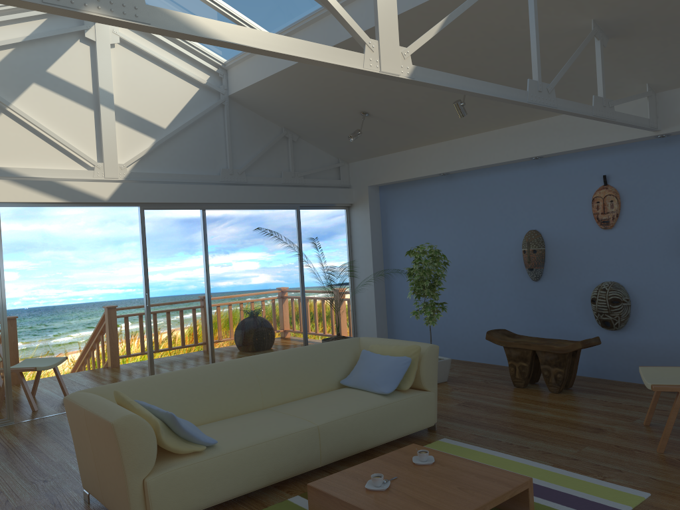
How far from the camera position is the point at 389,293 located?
7815 millimetres

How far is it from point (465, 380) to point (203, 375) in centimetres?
298

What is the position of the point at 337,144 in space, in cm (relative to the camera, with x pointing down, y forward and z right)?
(-140, 747, -3)

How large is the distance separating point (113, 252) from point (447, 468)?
34.7 ft

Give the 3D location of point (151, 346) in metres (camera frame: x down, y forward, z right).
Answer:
(0.95, 6.14, -1.97)

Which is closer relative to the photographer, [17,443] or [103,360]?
[17,443]

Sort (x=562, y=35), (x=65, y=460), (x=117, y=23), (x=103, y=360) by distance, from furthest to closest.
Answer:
1. (x=103, y=360)
2. (x=562, y=35)
3. (x=65, y=460)
4. (x=117, y=23)

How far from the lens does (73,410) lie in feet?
11.0

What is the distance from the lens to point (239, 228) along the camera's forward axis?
689cm

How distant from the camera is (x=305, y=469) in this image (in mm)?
3535

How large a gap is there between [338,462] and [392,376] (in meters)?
0.70

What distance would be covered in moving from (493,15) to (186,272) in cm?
400

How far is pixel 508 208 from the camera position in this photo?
250 inches

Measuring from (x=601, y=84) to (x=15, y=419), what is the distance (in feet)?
19.0

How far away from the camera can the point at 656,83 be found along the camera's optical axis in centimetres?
484

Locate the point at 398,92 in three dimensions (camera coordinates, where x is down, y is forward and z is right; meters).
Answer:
(-1.63, 5.90, 0.59)

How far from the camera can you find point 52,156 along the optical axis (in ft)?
18.5

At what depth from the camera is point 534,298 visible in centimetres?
617

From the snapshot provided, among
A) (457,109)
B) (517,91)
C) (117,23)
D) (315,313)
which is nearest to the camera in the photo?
(117,23)

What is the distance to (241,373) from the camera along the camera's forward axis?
408 centimetres

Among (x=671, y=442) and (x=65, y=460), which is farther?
(x=65, y=460)

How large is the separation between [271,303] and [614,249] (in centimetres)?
383

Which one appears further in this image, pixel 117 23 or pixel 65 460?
pixel 65 460
